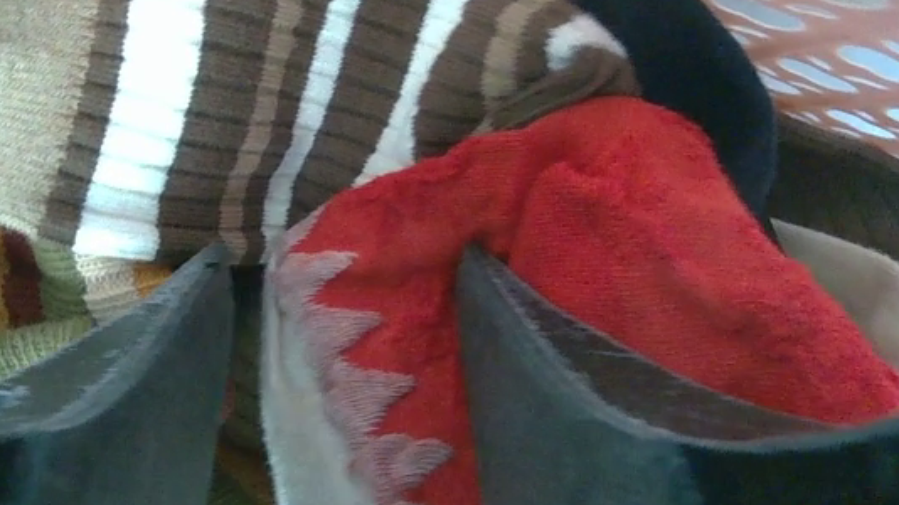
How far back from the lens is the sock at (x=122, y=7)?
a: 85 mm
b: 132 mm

b

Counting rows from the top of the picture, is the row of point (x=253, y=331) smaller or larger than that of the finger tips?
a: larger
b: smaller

a

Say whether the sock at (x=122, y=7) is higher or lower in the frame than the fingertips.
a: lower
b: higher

b

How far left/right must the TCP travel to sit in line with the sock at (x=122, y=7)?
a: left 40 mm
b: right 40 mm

a

